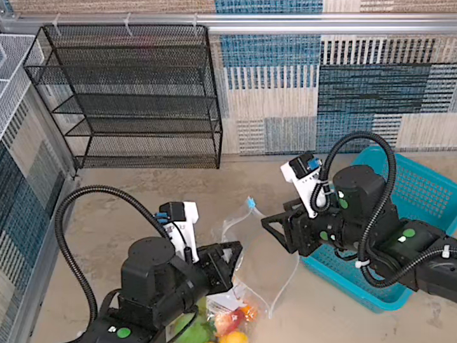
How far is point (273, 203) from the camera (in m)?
1.13
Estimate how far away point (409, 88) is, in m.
1.12
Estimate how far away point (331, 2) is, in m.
0.95
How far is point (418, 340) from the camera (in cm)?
92.3
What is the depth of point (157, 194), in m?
1.16
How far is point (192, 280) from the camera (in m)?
0.67
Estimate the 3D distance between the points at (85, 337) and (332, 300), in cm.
52.6
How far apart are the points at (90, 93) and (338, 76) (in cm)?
57.0
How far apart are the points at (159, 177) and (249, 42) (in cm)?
40.4
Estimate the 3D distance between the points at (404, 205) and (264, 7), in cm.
53.1
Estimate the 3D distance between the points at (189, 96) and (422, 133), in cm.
58.7
